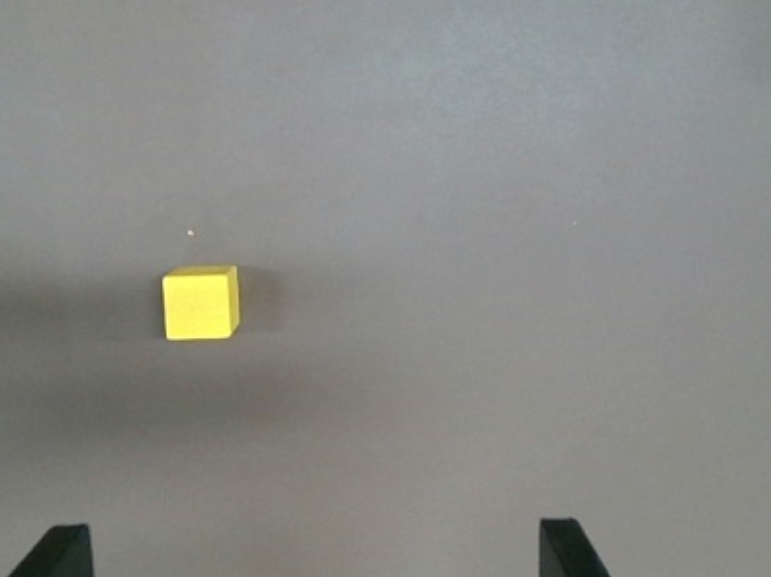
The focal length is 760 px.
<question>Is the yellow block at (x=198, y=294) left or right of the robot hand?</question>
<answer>I'm going with left.</answer>
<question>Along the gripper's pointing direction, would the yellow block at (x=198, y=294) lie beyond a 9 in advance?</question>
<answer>yep</answer>
